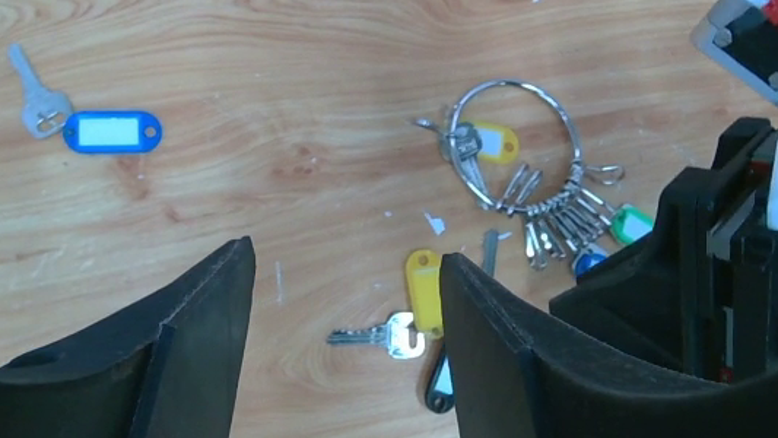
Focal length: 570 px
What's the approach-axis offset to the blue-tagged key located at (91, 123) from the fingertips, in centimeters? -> around 13.1 centimeters
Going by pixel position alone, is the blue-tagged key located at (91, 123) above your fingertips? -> yes
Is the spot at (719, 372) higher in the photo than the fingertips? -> no
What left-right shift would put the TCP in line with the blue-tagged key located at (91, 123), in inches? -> left: 5.3 inches
